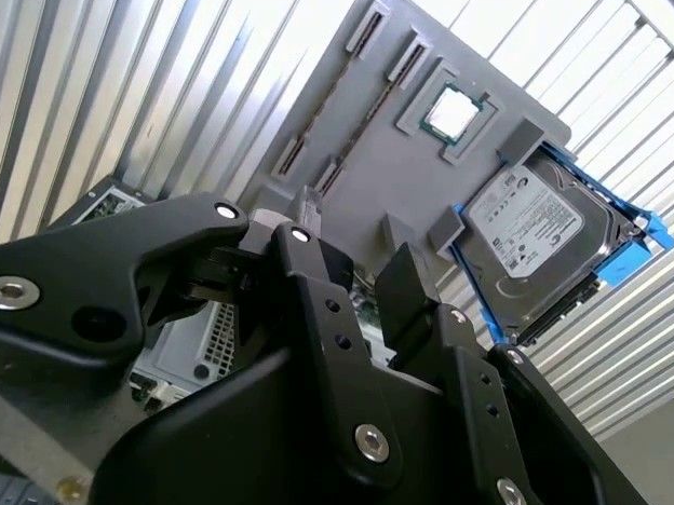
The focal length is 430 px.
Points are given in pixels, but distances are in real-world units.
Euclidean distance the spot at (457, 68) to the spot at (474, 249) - 139 millimetres
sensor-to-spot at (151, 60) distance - 319 millimetres
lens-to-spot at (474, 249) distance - 339 millimetres
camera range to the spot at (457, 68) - 317 millimetres
